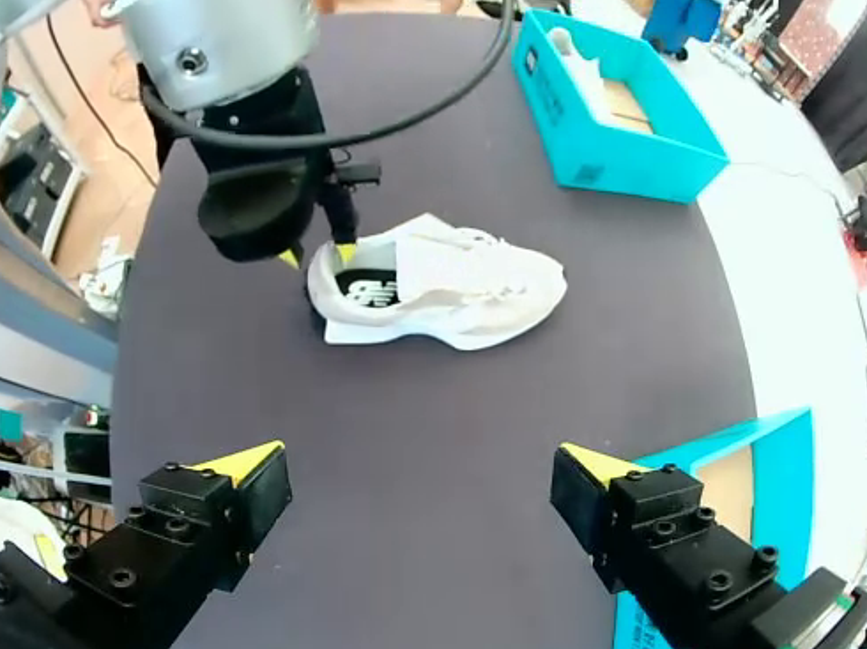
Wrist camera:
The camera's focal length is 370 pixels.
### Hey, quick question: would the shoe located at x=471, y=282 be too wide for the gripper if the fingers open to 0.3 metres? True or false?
false

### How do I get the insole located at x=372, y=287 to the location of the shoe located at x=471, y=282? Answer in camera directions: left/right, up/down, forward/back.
0.101 metres to the right / 0.002 metres up / 0.038 metres back

